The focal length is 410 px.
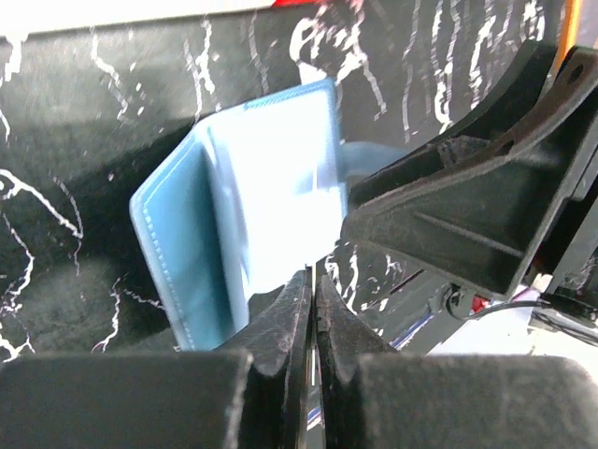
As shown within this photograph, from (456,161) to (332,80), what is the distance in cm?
8.5

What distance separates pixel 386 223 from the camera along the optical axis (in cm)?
18.4

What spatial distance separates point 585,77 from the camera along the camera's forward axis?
13.1cm

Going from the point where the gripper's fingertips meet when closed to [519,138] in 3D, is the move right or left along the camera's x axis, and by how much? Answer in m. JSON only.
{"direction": "right", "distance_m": 0.078}

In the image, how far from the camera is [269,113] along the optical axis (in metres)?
0.199

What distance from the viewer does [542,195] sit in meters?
0.155

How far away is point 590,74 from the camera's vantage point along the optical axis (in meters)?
0.130

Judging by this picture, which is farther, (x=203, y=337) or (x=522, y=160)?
(x=203, y=337)

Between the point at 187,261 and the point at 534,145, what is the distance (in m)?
0.152

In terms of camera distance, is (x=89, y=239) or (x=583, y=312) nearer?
(x=89, y=239)

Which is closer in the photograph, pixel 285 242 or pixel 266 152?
pixel 266 152

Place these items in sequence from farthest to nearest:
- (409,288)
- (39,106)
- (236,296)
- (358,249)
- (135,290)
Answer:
1. (409,288)
2. (358,249)
3. (236,296)
4. (135,290)
5. (39,106)

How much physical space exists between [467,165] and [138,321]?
6.50 inches

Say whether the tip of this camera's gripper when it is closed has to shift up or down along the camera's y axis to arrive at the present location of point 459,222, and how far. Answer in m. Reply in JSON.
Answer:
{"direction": "up", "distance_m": 0.020}

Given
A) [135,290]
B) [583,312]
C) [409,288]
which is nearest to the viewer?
[135,290]

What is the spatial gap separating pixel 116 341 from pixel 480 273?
17.1cm

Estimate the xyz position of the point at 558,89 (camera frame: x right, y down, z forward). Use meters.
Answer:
(0.097, -0.051, 0.145)

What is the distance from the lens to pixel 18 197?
0.149 m

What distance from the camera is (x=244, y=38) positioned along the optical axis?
18.7 cm

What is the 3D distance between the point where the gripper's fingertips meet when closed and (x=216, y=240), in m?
0.072

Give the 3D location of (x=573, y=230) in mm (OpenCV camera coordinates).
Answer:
(110, 2, 155)

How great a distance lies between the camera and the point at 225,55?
0.183m

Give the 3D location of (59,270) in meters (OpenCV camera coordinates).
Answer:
(-0.096, 0.019, 0.166)

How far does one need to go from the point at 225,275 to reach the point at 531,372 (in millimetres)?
187

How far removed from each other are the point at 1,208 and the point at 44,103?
0.131ft

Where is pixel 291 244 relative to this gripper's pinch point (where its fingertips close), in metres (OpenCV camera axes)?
(-0.009, -0.008, 0.080)

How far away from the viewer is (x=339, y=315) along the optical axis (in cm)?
9.8
